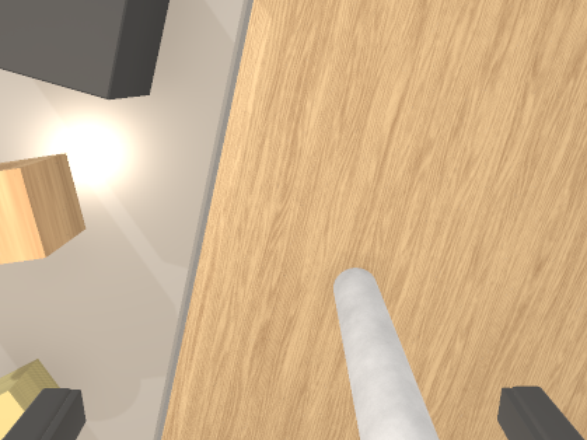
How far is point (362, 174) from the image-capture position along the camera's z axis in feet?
2.960

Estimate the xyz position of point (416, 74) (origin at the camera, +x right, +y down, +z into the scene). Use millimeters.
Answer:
(227, -267, 847)

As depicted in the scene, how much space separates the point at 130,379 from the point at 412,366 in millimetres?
829

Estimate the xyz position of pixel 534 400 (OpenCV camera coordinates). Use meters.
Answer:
(0.053, 0.040, 0.107)

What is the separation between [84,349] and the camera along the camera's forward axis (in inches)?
11.91

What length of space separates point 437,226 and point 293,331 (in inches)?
14.53

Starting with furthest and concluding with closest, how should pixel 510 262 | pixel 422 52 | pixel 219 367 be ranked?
pixel 219 367 → pixel 510 262 → pixel 422 52

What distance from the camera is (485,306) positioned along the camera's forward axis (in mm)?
984

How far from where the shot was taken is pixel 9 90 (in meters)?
0.254

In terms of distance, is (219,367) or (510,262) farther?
(219,367)

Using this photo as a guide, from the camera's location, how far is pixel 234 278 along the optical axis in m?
0.968

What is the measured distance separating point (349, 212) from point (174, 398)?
569mm

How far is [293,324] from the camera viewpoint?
0.998m

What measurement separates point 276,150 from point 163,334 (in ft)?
2.057

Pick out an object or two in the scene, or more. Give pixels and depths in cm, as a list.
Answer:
- block (9,210): 22.7 cm
- cube (9,400): 27.6 cm

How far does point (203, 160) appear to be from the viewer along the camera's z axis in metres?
0.266

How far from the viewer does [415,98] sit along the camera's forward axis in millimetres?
859
